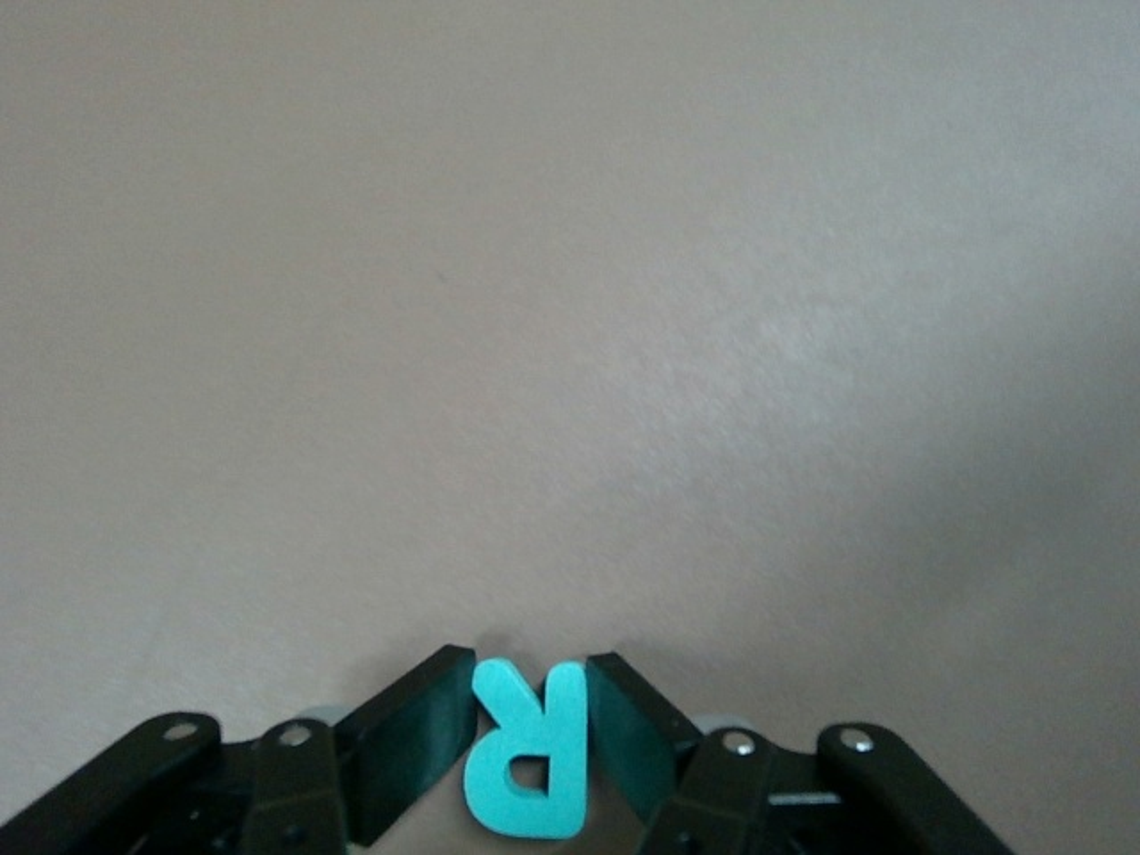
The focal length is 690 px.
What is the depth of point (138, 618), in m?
0.159
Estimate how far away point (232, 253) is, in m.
0.186
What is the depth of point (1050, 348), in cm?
18.5
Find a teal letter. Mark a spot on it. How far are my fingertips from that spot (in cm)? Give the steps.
Where the fingertips would meet: pixel (532, 696), depth ≈ 16.4 cm
Teal letter: pixel (517, 811), depth ≈ 14.1 cm
Ahead = object depth - fingertip depth = 14.1 - 16.4 = -2.3 cm
Right of the fingertips ≈ -0.2 cm
Down from the fingertips ≈ 1.5 cm
Total distance = √(ahead² + right² + down²) = √((-2.3)² + (-0.2)² + 1.5²) = 2.8 cm
